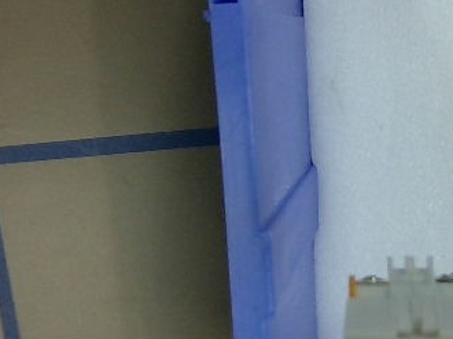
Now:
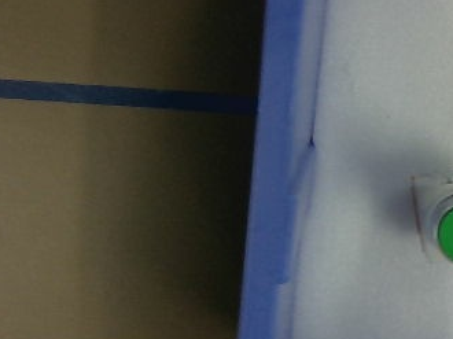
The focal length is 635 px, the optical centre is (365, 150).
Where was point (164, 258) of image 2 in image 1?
[193, 289]
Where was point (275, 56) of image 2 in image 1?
[227, 97]
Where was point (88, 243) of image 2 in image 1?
[123, 283]
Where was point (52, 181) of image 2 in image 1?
[82, 231]
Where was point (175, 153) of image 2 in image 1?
[186, 189]
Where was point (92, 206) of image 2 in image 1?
[121, 249]
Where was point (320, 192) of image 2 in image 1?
[328, 208]
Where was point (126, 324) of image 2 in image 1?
out of view
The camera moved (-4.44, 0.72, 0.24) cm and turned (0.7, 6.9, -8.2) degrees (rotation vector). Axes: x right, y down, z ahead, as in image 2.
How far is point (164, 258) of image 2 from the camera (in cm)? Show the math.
Match in image 1: (193, 289)
Lens distortion: small
Without the rotation = (193, 289) rotated by (-0.7, -6.9, 8.2) degrees = (88, 271)
Parallax in x = 88 − 164 = -76 px
Pixels from centre = 88 − 365 = -277 px
Depth = (focal length × move right − pixels from centre × move ahead) / parallax = (635 × (-4.44) − (-277) × 0.24) / (-76) = (-2819.4 − (-66.48)) / (-76) = -2752.92 / (-76) = 36.2 cm
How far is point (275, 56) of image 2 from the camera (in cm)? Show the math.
Match in image 1: (227, 97)
Lens distortion: small
Without the rotation = (227, 97) rotated by (-0.7, -6.9, 8.2) degrees = (154, 78)
Parallax in x = 154 − 275 = -121 px
Pixels from centre = 154 − 365 = -211 px
Depth = (focal length × move right − pixels from centre × move ahead) / parallax = (635 × (-4.44) − (-211) × 0.24) / (-121) = (-2819.4 − (-50.64)) / (-121) = -2768.76 / (-121) = 22.9 cm
